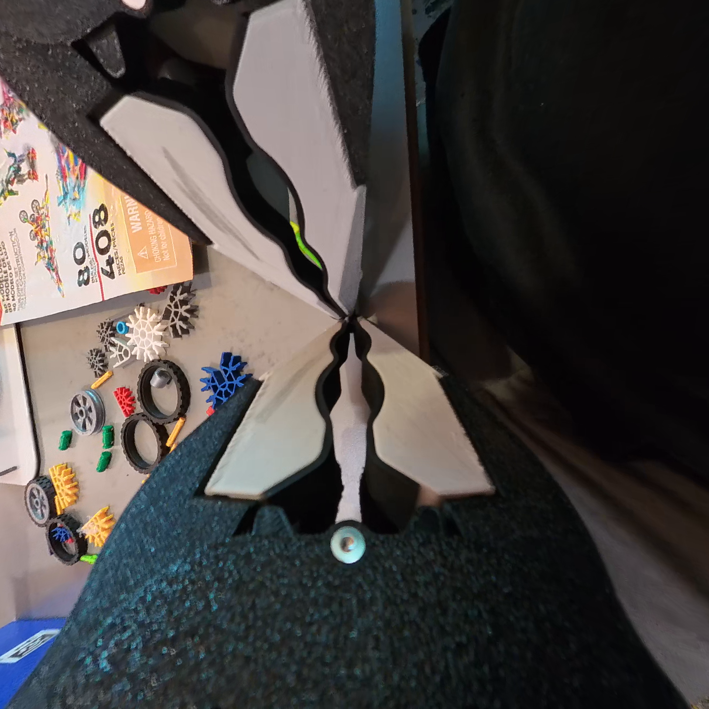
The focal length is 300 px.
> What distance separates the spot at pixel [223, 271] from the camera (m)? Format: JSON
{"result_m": 0.183}
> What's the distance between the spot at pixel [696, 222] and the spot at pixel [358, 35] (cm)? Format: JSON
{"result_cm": 9.7}
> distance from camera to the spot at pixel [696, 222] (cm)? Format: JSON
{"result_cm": 7.8}
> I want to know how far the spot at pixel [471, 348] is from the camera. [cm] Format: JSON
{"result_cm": 22.9}
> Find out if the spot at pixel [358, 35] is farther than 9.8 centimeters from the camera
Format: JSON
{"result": false}
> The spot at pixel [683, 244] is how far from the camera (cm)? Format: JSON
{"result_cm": 8.2}
